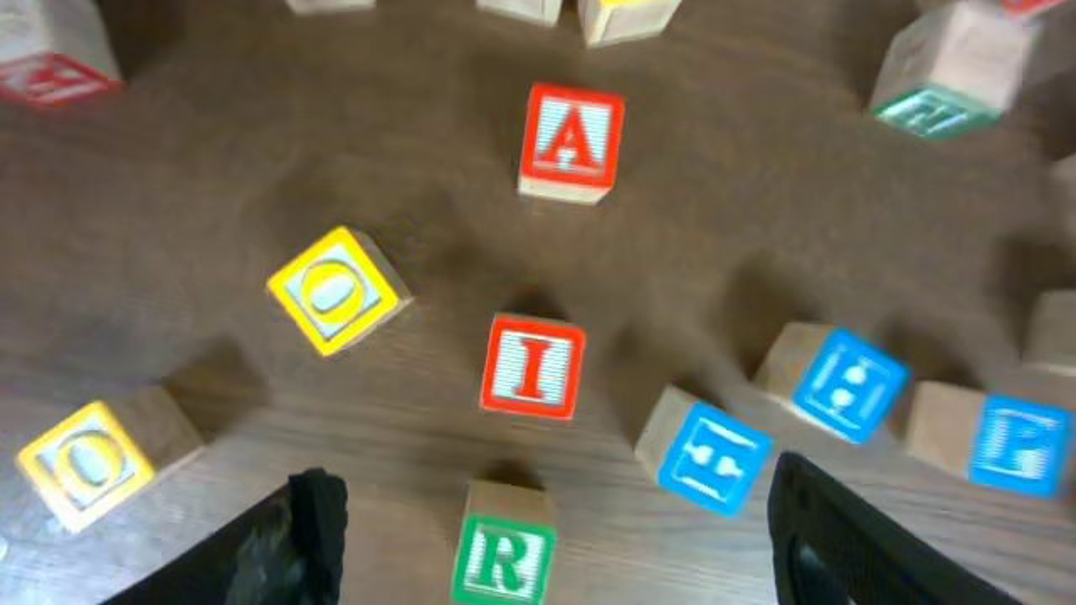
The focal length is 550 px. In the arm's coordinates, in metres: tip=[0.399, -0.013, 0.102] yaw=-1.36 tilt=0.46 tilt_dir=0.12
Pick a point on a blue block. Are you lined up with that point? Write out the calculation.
Blue block: pixel (1021, 442)
Going straight down, the gripper lands at: (523, 409)
Error right in the image ≈ 0.169 m
Error up in the image ≈ -0.012 m
Image right, in the arm's axes = (cos(yaw), sin(yaw)) = (cos(-1.36), sin(-1.36)) = (0.209, -0.978)
Image up, in the arm's axes = (-sin(yaw), cos(yaw)) = (0.978, 0.209)
Move = error right × image right + error up × image up = 0.169 × (0.209, -0.978) + (-0.012) × (0.978, 0.209) = (0.024, -0.168) m
Goal = tip + move = (0.399, -0.013) + (0.024, -0.168) = (0.423, -0.181) m
Length of the move = √(0.024² + (-0.168)²) = 0.170 m
Lined up (within 0.02 m)? 0.170 ≥ 0.02, so no
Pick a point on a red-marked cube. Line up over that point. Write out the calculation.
Red-marked cube: pixel (535, 345)
Going straight down, the gripper lands at: (523, 409)
Error right in the image ≈ 0.003 m
Error up in the image ≈ 0.021 m
Image right, in the arm's axes = (cos(yaw), sin(yaw)) = (cos(-1.36), sin(-1.36)) = (0.209, -0.978)
Image up, in the arm's axes = (-sin(yaw), cos(yaw)) = (0.978, 0.209)
Move = error right × image right + error up × image up = 0.003 × (0.209, -0.978) + 0.021 × (0.978, 0.209) = (0.021, 0.001) m
Goal = tip + move = (0.399, -0.013) + (0.021, 0.001) = (0.420, -0.012) m
Length of the move = √(0.021² + 0.001²) = 0.021 m
Already lined up (within 0.02 m)? 0.021 ≥ 0.02, so no
